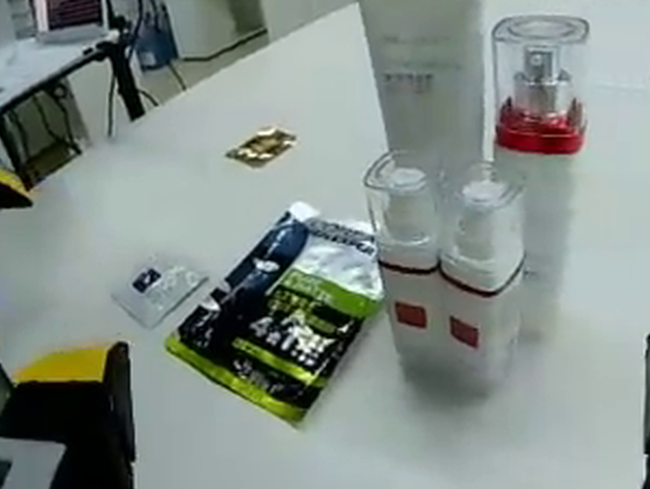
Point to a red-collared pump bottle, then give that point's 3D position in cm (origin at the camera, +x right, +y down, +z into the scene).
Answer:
(538, 164), at (8.5, -3.0, 16.9)

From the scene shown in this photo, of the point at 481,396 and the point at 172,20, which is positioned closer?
the point at 481,396

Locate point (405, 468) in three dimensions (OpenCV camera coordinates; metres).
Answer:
(0.034, 0.111, 0.203)

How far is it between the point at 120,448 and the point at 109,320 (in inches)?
10.76

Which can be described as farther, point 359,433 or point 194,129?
point 194,129

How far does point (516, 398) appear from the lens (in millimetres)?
215

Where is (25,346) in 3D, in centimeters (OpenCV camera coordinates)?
(-24.6, 9.7, 31.5)

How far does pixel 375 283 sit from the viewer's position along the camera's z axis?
0.302m

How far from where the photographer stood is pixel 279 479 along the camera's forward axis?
0.212 m

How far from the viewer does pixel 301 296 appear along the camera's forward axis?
0.993ft

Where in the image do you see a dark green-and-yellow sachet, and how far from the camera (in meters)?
(275, 311), 0.296 meters

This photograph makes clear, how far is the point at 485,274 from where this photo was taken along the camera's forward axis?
166 millimetres

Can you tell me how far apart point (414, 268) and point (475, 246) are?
31 mm

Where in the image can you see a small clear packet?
[159, 287]

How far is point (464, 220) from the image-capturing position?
16.3 cm

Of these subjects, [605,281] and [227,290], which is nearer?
[605,281]

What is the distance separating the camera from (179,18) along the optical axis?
11.148 ft

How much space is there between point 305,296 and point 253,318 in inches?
1.46

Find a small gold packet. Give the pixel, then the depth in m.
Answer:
(261, 146), 0.500 m

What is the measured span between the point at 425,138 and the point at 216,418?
0.191 meters

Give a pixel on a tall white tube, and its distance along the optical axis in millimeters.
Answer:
(422, 81), 187 millimeters

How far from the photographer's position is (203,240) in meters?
0.383
